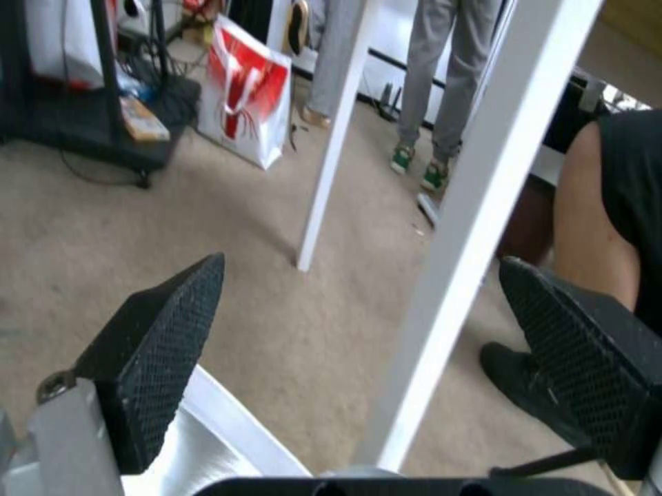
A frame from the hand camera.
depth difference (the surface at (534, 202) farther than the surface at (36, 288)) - 0.8 m
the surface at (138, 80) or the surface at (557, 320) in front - the surface at (557, 320)
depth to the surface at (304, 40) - 1.8 m
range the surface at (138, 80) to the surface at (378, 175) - 1.0 m
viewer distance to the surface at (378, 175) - 1.6 m
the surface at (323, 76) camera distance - 1.8 m
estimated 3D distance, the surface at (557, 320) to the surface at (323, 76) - 1.8 m
